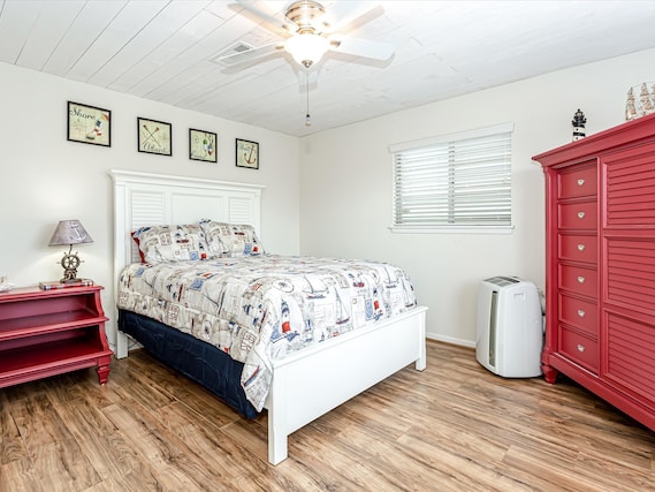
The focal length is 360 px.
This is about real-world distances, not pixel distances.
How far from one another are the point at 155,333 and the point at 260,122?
9.01 ft

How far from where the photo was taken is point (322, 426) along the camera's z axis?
212 centimetres

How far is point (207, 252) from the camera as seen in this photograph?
344 centimetres

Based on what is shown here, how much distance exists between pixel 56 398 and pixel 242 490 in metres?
1.69

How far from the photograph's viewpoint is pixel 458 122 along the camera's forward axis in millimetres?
3523

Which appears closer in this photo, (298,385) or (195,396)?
(298,385)

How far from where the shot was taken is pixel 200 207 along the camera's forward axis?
3879mm

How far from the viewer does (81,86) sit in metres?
3.09

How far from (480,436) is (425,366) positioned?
3.33ft

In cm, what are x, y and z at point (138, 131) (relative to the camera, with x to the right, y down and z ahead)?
(-183, -111, 348)

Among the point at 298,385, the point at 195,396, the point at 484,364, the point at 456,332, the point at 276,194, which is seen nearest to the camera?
the point at 298,385

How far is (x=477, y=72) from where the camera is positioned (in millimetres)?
2984

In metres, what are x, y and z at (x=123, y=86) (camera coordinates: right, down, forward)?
(-1.83, -1.42, 3.21)

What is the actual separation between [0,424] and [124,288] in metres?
1.23

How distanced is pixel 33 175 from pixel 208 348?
2.14 m

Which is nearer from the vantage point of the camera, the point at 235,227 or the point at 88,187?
the point at 88,187

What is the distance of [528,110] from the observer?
10.2 feet

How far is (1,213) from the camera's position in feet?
8.83

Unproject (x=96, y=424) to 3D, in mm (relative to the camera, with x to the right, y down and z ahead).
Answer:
(-1360, 1048, 2099)

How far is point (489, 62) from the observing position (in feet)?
9.26

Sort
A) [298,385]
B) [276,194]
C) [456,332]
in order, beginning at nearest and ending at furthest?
[298,385] < [456,332] < [276,194]

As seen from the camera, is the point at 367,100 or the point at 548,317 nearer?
the point at 548,317

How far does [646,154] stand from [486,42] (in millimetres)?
1236
